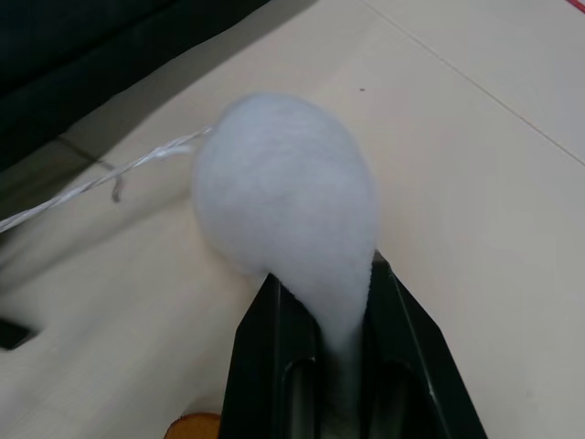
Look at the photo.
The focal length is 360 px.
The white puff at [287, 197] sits 7.1 cm from the camera.
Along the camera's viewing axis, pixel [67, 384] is 9.0 cm out.
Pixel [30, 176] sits 10.5 cm from the camera.
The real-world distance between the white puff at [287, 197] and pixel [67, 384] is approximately 7.6 cm.
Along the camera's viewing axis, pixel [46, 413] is 8.7 cm out.
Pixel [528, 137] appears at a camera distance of 18.9 cm.
